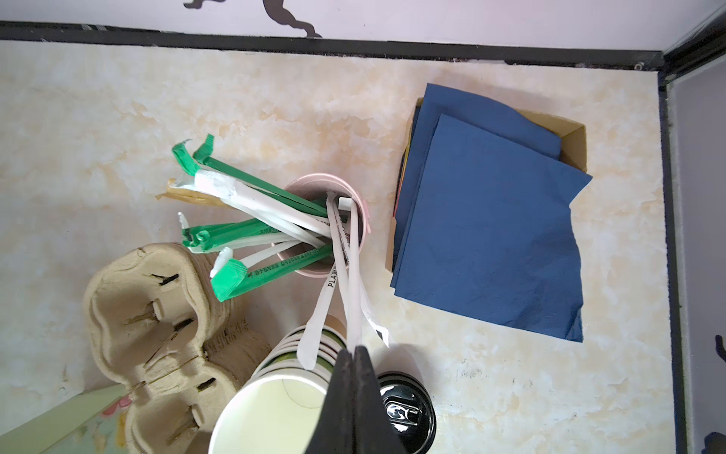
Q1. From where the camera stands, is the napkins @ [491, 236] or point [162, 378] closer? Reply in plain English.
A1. Between the napkins @ [491, 236] and point [162, 378], the lens is nearest to point [162, 378].

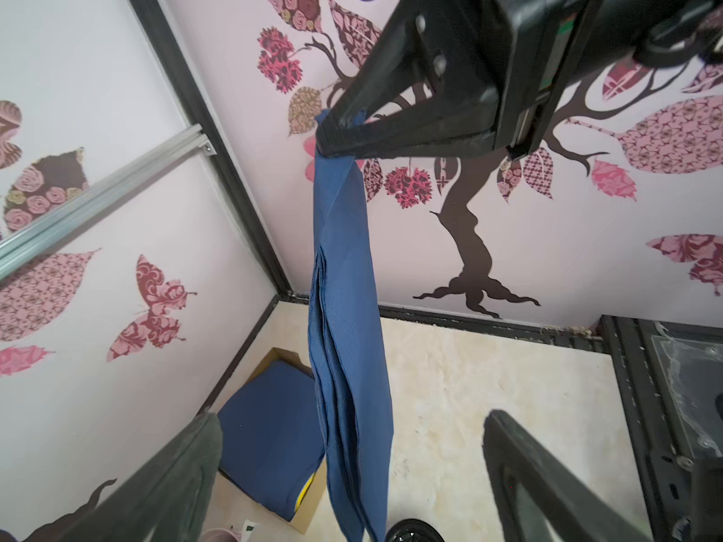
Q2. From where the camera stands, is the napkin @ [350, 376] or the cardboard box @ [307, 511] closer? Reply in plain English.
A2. Between the napkin @ [350, 376] and the cardboard box @ [307, 511], the lens is nearest to the napkin.

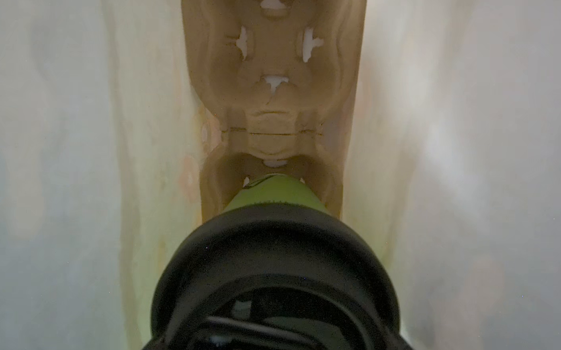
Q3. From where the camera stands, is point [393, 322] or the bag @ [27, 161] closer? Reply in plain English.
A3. Between point [393, 322] and the bag @ [27, 161], the lens is nearest to point [393, 322].

